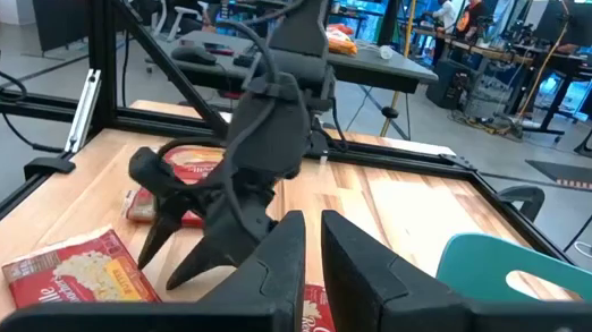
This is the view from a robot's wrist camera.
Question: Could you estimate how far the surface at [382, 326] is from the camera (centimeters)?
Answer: 6.1 cm

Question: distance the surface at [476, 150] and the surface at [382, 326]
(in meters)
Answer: 3.853 m

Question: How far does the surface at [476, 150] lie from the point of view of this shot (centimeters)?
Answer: 352.0 cm

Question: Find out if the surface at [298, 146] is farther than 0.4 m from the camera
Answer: no

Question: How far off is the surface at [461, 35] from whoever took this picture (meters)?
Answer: 4.538 m

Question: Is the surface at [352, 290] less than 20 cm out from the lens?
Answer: yes

